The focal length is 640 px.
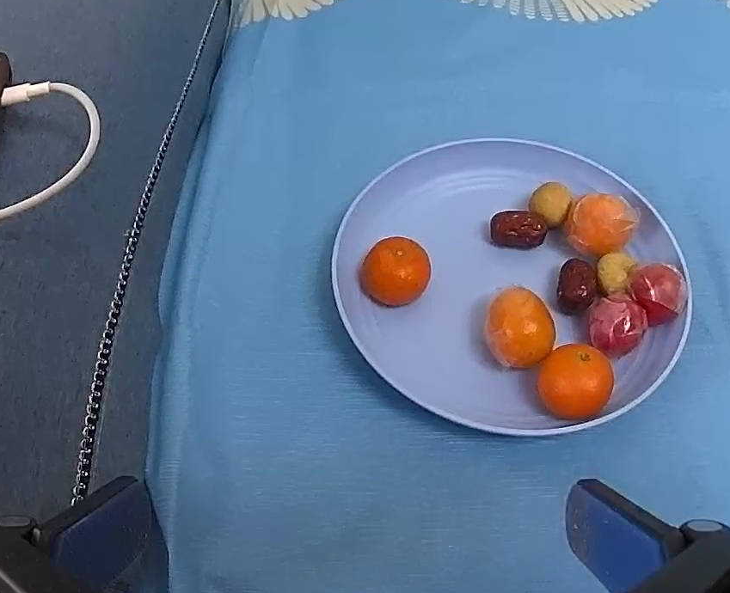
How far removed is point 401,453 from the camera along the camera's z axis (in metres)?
0.30

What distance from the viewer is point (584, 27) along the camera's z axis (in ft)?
1.67

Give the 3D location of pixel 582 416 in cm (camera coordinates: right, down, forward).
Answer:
(10.5, 5.7, 29.4)

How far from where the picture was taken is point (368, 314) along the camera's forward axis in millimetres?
345

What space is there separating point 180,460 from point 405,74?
0.34 meters

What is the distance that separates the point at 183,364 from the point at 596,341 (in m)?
0.22

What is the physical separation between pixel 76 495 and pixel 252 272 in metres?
0.17

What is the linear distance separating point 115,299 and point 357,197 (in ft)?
0.49

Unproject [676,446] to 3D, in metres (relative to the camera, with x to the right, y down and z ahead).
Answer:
(0.161, 0.076, 0.295)

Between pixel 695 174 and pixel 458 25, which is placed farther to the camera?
pixel 458 25

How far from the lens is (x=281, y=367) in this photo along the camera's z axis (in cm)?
33.6

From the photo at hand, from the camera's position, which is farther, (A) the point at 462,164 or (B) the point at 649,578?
(A) the point at 462,164

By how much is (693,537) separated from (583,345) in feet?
0.72

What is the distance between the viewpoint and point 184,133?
0.43 meters

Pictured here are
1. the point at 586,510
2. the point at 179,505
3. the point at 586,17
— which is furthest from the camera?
the point at 586,17

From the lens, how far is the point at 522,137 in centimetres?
43.4

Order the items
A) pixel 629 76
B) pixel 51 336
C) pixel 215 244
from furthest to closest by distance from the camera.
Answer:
pixel 629 76 → pixel 215 244 → pixel 51 336

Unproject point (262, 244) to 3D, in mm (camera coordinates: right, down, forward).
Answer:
(-62, -32, 384)

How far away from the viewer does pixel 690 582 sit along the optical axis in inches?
2.92

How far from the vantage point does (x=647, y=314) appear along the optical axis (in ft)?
1.05

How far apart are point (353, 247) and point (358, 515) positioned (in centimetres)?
15.0

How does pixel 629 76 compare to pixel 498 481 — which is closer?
pixel 498 481

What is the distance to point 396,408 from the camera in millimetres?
318
